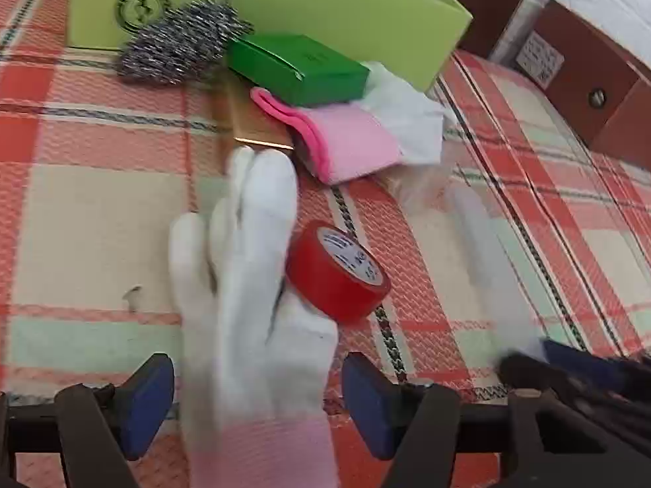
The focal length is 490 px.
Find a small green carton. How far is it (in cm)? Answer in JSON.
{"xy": [298, 68], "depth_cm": 24.2}
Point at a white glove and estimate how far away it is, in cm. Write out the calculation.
Position in the image: (252, 299)
Edge pixels: (180, 330), (333, 319)
Size in the image = √((333 - 180)² + (330 - 319)²) = 153 px
True size ≈ 6.1 cm
Distance from the camera = focal length × true size / size in the image = 490 × 6.1 / 153 = 19.5 cm
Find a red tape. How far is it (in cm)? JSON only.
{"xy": [338, 282], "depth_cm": 19.2}
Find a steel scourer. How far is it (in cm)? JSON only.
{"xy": [179, 41], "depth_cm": 25.6}
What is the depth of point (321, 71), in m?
0.250
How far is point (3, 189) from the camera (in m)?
0.205
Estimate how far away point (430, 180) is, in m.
0.311
